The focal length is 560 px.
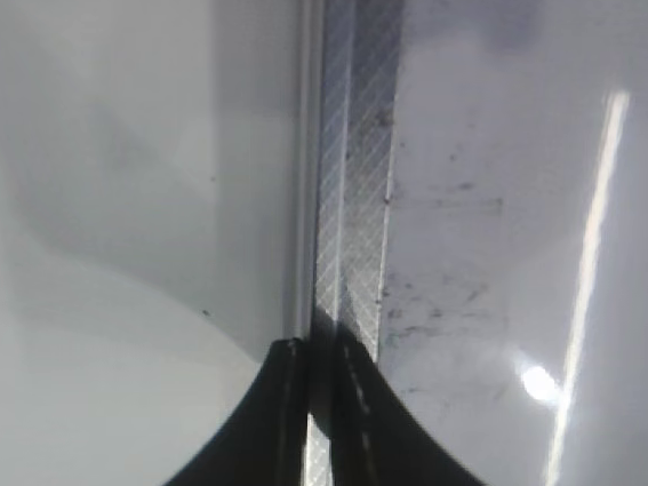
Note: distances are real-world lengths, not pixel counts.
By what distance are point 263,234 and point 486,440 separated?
0.08m

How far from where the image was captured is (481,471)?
15.6 centimetres

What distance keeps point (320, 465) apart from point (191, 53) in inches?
3.92

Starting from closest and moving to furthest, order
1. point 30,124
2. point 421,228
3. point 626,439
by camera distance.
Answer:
point 30,124 < point 421,228 < point 626,439

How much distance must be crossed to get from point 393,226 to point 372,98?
0.03 m

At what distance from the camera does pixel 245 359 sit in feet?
0.45

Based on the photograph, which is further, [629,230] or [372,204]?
[629,230]

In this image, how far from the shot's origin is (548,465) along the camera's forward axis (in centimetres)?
16.3

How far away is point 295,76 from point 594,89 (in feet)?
0.22

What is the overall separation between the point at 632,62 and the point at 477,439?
0.10 meters

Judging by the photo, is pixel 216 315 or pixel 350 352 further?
pixel 216 315

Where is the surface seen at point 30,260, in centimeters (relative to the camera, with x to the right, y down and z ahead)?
(-6.0, 0.4, 11.4)

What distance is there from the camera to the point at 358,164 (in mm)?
118

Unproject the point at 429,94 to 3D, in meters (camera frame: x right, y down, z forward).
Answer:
(0.022, -0.031, 0.118)

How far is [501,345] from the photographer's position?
144 millimetres

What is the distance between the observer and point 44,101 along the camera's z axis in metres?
0.11

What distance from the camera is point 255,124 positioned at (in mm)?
119

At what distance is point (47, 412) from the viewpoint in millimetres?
126

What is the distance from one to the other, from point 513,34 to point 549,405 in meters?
0.10

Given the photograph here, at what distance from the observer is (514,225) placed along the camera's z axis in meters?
0.13

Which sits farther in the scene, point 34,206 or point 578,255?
point 578,255

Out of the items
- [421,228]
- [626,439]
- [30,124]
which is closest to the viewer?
[30,124]

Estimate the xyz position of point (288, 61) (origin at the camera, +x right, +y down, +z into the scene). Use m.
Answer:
(-0.007, -0.038, 0.117)
